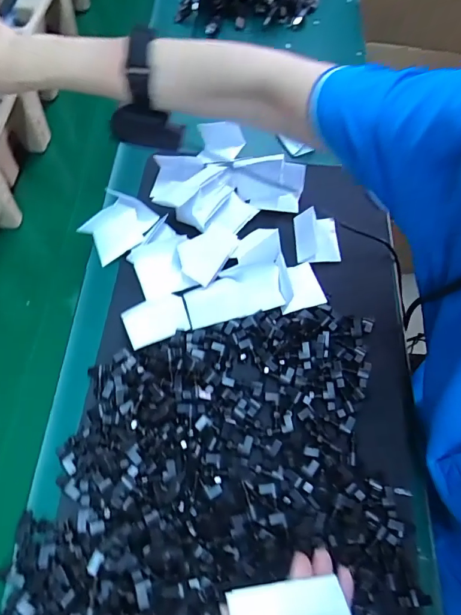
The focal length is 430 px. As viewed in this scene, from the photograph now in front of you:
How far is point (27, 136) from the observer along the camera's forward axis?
531 mm

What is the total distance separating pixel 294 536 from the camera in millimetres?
325

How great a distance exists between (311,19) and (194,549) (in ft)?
2.517

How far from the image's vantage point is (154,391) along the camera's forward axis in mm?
385

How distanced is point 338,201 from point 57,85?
13.04 inches

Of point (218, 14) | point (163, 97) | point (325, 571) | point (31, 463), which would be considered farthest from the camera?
point (218, 14)

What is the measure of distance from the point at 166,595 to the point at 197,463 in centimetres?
10.3

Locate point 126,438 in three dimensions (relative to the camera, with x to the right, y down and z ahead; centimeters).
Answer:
(-9.4, 11.8, 38.4)

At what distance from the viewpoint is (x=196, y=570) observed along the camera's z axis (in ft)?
1.005

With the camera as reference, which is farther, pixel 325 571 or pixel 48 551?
pixel 48 551

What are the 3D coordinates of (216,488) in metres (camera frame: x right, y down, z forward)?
(-0.012, 0.153, 0.361)

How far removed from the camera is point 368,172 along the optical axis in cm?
34.6

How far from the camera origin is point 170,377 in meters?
0.401

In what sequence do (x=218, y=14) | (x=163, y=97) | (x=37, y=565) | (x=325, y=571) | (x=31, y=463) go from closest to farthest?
(x=325, y=571) → (x=37, y=565) → (x=163, y=97) → (x=31, y=463) → (x=218, y=14)

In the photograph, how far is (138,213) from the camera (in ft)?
1.578

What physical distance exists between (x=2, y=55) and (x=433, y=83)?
35.2 cm

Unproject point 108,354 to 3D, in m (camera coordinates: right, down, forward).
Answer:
(-0.118, 0.046, 0.412)

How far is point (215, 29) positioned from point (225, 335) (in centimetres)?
52.8

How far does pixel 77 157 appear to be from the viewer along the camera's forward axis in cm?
66.6

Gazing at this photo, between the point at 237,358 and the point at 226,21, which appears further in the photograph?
the point at 226,21

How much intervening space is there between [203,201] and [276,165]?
10.4 cm

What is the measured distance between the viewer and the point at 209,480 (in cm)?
36.2

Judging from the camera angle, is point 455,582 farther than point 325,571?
Yes
